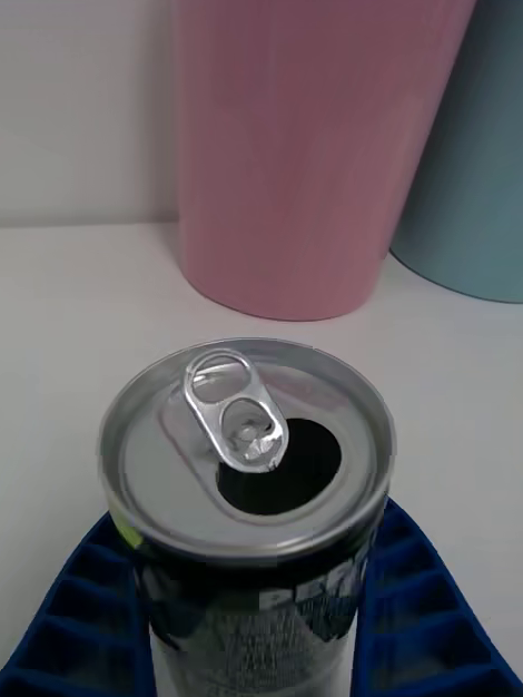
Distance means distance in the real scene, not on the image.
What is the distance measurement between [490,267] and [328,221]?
15.3 cm

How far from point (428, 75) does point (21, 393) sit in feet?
0.85

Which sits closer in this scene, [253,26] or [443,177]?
[253,26]

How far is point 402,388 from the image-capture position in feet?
0.83

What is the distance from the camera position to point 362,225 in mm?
256

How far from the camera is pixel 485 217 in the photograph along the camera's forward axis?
12.08 inches

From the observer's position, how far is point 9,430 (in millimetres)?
200

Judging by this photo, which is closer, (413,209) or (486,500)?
(486,500)

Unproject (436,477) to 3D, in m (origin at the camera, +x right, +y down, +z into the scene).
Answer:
(0.082, 0.060, 0.204)

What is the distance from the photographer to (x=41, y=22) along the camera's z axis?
0.28 meters

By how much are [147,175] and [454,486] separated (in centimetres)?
31.3

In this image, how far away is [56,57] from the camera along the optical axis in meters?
0.29

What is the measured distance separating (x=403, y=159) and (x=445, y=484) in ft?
0.57

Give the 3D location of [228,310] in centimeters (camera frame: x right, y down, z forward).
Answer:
(-2.2, -2.6, 29.3)

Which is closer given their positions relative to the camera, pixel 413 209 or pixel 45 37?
pixel 45 37

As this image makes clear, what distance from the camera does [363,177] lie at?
23.5 cm

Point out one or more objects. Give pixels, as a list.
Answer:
- can (247,493)

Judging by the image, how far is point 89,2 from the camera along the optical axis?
275 millimetres
